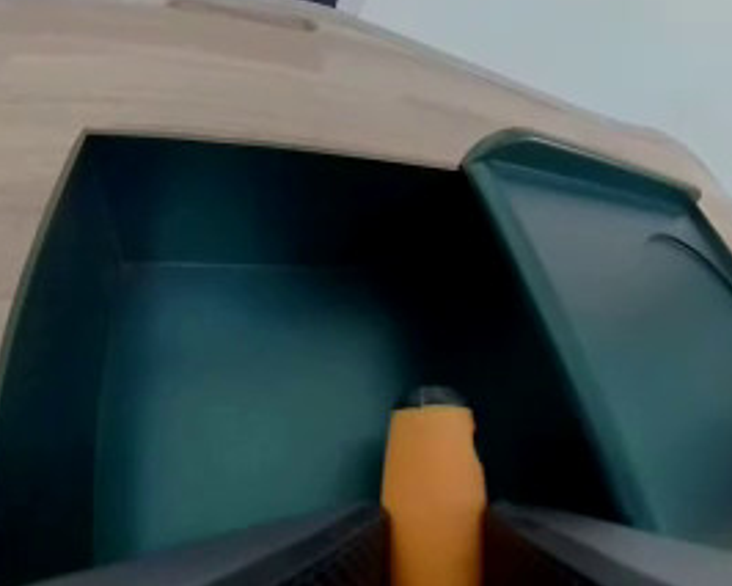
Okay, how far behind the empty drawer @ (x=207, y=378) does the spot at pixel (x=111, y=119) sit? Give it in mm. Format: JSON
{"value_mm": 57}

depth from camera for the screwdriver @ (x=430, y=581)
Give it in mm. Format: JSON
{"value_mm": 88}

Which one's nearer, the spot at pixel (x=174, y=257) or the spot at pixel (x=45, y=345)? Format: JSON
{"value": "spot at pixel (x=45, y=345)"}

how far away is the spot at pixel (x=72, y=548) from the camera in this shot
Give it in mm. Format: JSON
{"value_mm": 77}

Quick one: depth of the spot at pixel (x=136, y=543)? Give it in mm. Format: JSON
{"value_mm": 93}

